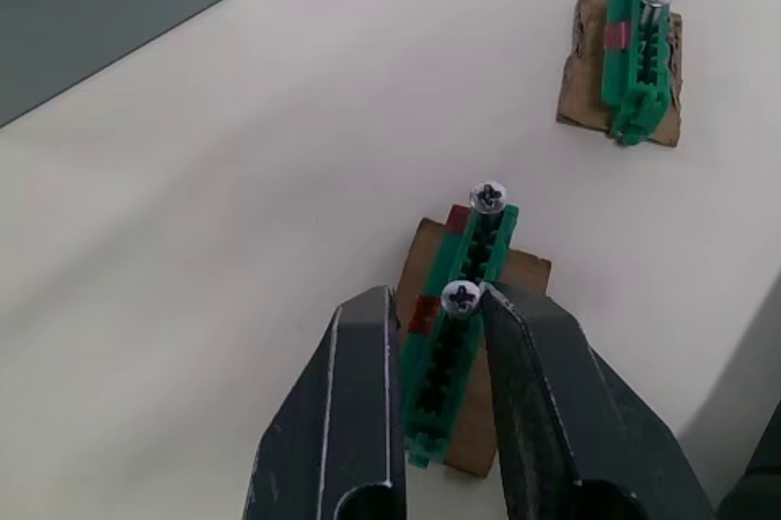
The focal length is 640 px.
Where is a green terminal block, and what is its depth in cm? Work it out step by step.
Pixel: (635, 88)
Edges: (605, 47), (669, 47)
Apparent size = 669 - 605 = 64 px
Physical size ~ 1.3 cm
Depth = focal length * physical size / apparent size = 640 * 1.3 / 64 = 13.0 cm
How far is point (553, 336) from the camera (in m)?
0.077
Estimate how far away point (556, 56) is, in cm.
14.9
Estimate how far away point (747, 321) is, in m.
0.124
